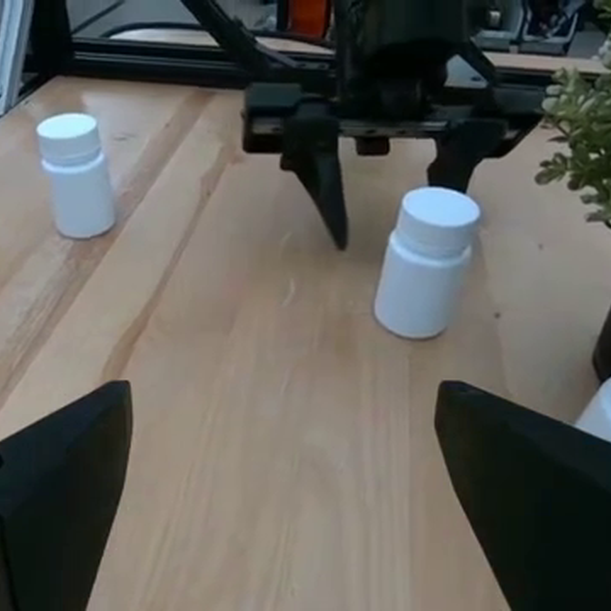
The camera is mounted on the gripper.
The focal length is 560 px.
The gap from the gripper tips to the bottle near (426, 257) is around 0.18m.
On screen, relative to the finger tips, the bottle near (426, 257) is higher.
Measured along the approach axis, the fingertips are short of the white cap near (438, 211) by 0.16m.
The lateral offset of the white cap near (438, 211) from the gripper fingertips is 0.09m right.
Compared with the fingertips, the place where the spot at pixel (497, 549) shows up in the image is lower.
